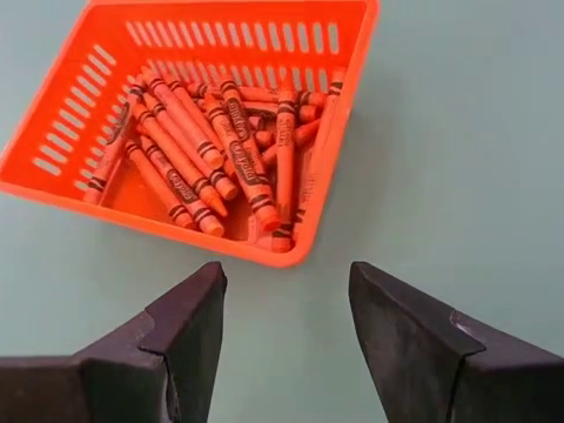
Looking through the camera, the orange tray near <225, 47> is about 190 millimetres away.
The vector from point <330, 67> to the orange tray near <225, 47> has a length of 54 millimetres.
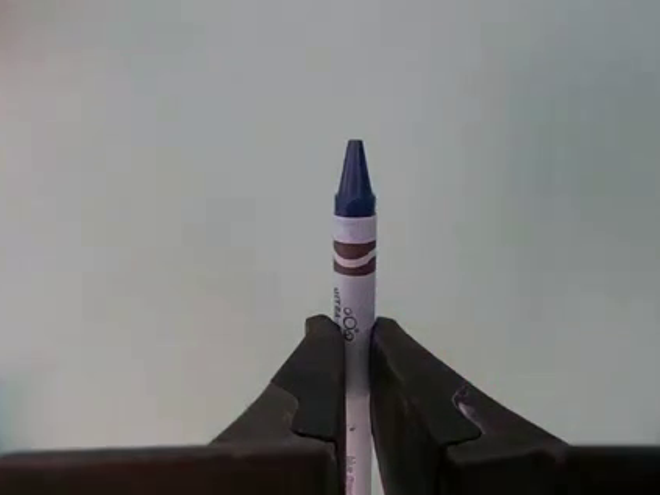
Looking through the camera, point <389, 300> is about 196 millimetres away.
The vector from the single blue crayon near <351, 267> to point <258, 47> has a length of 126 millimetres.
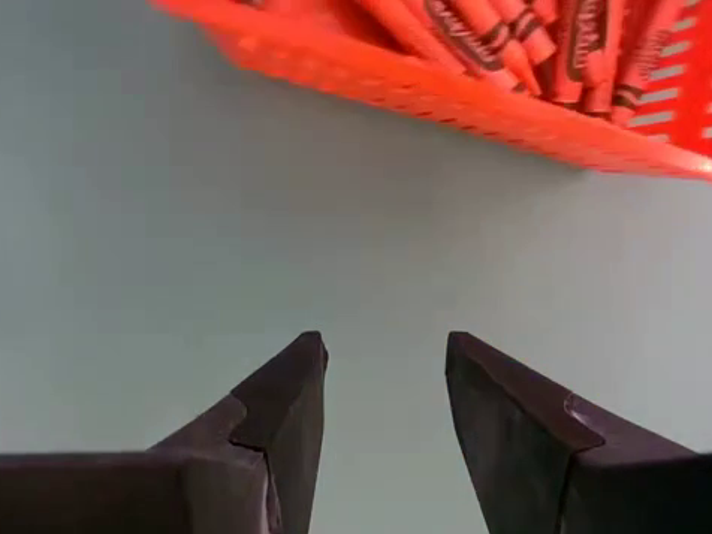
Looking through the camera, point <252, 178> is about 134 millimetres away.
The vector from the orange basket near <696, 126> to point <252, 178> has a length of 129 millimetres.
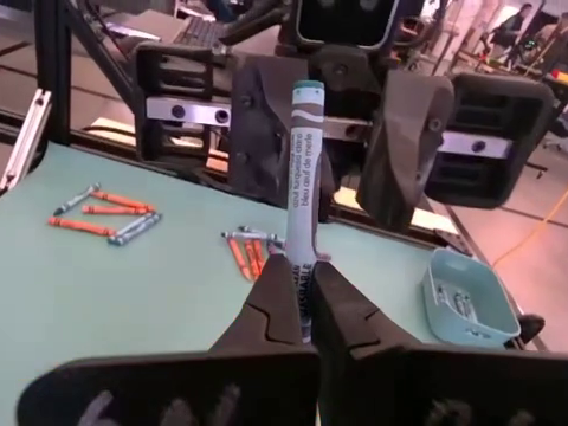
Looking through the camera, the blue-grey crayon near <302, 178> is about 104 millimetres away.
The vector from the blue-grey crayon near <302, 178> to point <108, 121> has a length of 718 millimetres.
